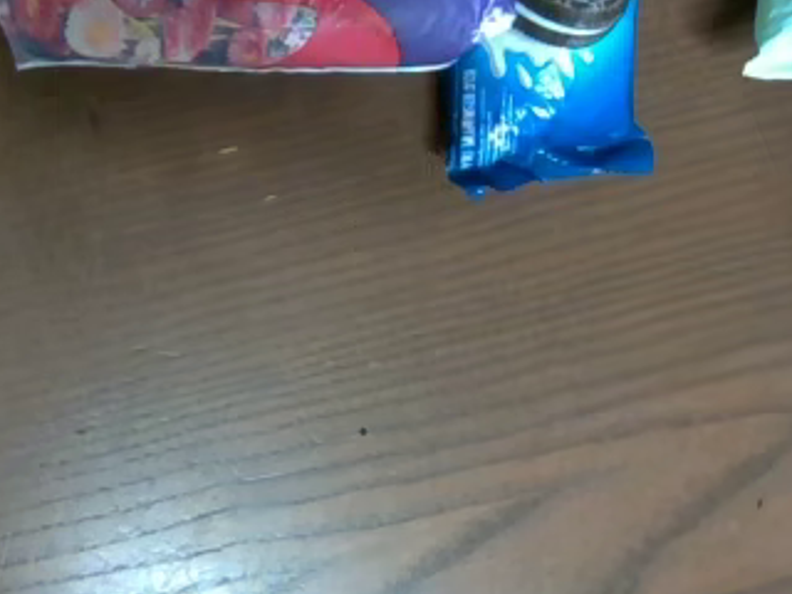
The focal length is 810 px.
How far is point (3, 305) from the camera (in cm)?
22.8
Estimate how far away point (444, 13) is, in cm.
18.5
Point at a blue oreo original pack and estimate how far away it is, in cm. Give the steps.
Position in the image: (543, 97)
Opposite edges: (451, 98), (633, 74)
Apparent span = √((633 − 451)² + (98 − 74)²) = 184 px
Actual span ≈ 4.9 cm
Distance from the camera = focal length × actual span ÷ apparent span = 810 × 4.9 ÷ 184 = 21.6 cm
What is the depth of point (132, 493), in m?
0.242
